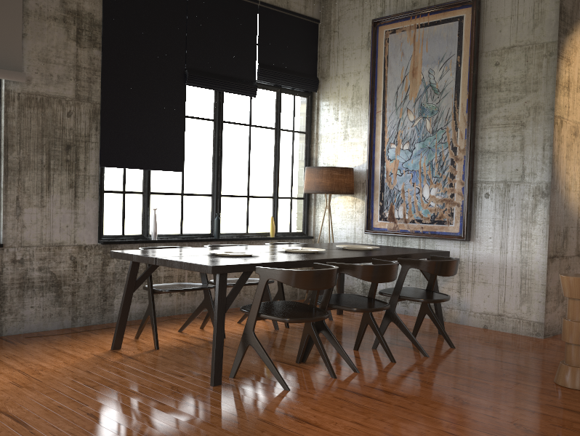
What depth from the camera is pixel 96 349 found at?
6.40 metres

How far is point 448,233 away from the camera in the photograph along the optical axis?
8.62m

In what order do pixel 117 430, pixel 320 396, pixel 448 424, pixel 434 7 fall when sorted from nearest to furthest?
pixel 117 430
pixel 448 424
pixel 320 396
pixel 434 7

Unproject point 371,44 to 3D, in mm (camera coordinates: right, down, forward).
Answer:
(1178, -2501, 9423)

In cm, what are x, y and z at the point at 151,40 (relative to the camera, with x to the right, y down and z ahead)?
(-174, -222, 804)

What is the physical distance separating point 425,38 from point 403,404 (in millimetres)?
5555

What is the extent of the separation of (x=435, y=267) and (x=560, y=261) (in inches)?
90.6

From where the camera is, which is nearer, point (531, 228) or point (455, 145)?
point (531, 228)

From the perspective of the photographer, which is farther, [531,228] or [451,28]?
[451,28]

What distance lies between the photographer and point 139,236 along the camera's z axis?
8.10m

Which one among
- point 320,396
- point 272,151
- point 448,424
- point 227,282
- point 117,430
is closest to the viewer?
point 117,430

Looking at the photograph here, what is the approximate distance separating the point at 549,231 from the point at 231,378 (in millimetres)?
4380

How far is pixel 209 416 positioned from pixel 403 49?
20.7 ft

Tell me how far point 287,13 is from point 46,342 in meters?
5.92

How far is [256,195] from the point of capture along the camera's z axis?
9.54 meters

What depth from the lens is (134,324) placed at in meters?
7.73

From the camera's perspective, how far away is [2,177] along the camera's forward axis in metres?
6.75

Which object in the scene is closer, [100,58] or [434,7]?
[100,58]

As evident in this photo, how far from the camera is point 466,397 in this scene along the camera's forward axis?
5.29m

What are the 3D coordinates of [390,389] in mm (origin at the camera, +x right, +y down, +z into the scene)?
(839, 1434, 5407)

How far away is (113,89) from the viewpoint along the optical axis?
767 centimetres

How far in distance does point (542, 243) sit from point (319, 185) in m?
3.06

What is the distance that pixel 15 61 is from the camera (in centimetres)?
675
